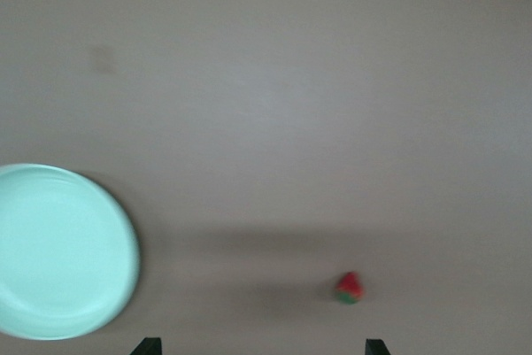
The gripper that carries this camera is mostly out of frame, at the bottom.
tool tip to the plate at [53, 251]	349 millimetres
